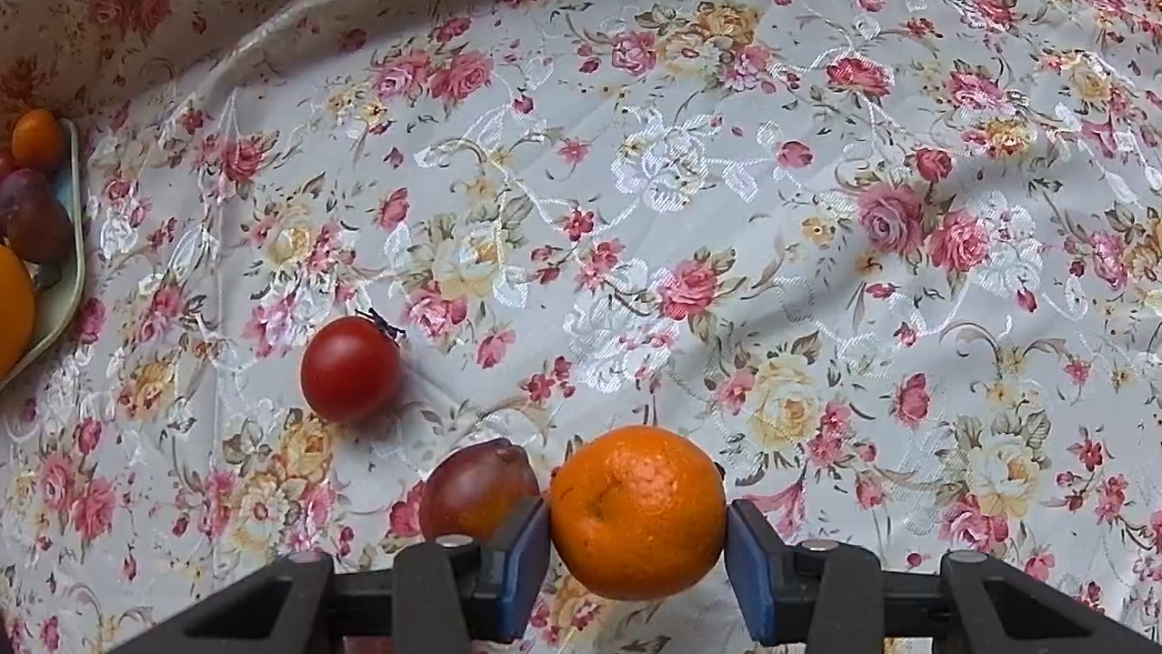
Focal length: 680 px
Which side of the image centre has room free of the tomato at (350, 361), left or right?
Right
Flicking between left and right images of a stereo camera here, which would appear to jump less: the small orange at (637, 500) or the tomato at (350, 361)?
The tomato
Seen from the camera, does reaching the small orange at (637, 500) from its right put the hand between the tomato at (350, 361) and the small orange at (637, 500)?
No
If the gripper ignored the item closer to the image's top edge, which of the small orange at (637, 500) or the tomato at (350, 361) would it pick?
The small orange
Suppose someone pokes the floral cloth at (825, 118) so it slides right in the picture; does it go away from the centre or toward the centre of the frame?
Away from the centre
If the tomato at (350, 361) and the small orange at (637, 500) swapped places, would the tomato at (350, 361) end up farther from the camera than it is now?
No
